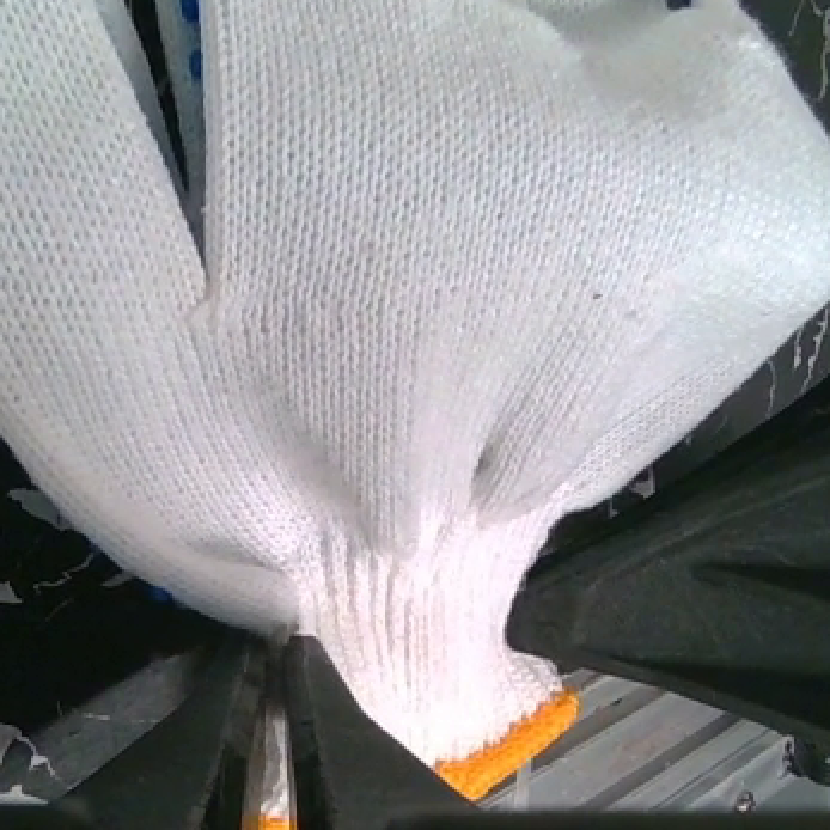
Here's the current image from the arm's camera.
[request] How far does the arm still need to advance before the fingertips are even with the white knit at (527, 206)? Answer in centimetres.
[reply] About 2.6 cm along the axis.
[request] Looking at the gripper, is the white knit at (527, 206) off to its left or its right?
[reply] Easy: right.
